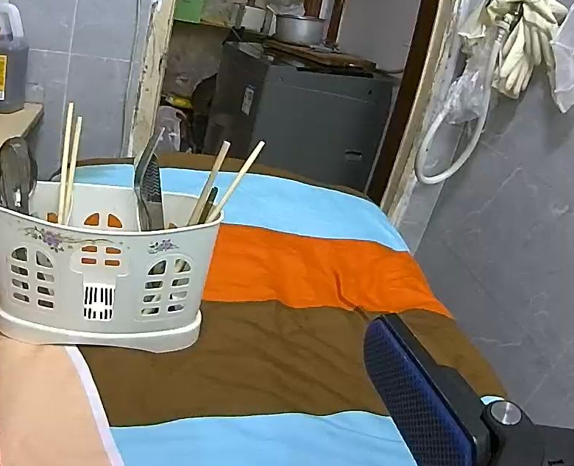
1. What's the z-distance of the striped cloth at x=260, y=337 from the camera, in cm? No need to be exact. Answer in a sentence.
In this image, the depth of the striped cloth at x=260, y=337 is roughly 43 cm.
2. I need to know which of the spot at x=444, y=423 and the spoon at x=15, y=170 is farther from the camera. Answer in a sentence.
Between the spot at x=444, y=423 and the spoon at x=15, y=170, the object deeper in the scene is the spoon at x=15, y=170.
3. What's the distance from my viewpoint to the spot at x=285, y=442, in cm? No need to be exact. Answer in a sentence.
The spot at x=285, y=442 appears at a camera distance of 32 cm.
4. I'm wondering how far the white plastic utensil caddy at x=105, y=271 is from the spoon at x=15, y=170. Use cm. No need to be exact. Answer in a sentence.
The segment joining the spoon at x=15, y=170 and the white plastic utensil caddy at x=105, y=271 has a length of 10 cm.
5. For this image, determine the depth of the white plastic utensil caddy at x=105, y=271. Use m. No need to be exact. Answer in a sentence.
Relative to the camera, the white plastic utensil caddy at x=105, y=271 sits at a depth of 0.32 m.
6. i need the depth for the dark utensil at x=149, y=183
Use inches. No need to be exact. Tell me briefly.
The dark utensil at x=149, y=183 sits 14 in from the camera.
